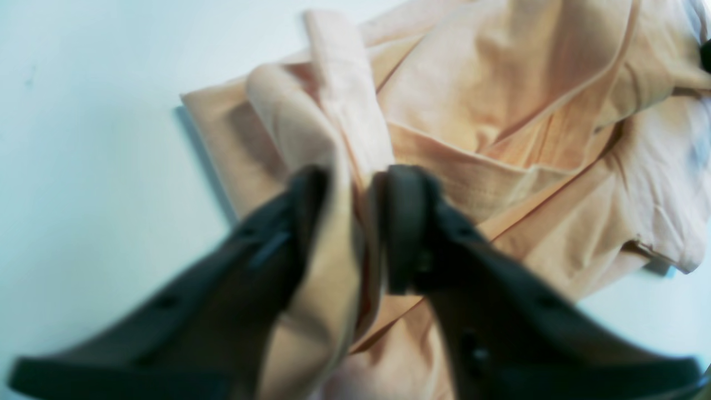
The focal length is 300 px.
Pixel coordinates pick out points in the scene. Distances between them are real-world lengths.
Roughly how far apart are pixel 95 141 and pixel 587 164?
27.6 centimetres

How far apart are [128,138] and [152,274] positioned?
0.07m

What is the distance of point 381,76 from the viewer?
150 millimetres

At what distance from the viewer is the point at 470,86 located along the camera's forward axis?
151 mm

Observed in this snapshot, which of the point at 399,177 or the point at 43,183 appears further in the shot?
the point at 43,183

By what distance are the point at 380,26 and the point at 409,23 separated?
0.02 metres

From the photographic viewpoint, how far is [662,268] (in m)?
0.19

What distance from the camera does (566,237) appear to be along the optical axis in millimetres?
163

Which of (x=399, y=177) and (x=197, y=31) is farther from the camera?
(x=197, y=31)

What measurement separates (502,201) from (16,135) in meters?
0.24

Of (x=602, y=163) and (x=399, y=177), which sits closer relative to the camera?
(x=399, y=177)

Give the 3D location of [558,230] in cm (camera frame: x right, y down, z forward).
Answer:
(10.8, 1.5, 16.5)

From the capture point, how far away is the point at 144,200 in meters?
0.15

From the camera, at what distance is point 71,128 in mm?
152

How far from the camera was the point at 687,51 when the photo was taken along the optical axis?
0.20 metres

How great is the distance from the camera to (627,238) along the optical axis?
0.16 meters

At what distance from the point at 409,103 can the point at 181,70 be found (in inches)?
4.85

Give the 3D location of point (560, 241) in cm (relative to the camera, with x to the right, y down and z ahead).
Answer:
(10.8, 2.1, 16.3)

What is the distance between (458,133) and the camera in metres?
0.15

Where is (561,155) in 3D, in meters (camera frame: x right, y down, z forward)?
(0.103, -0.025, 0.155)

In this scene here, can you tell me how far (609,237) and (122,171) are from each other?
0.845 feet
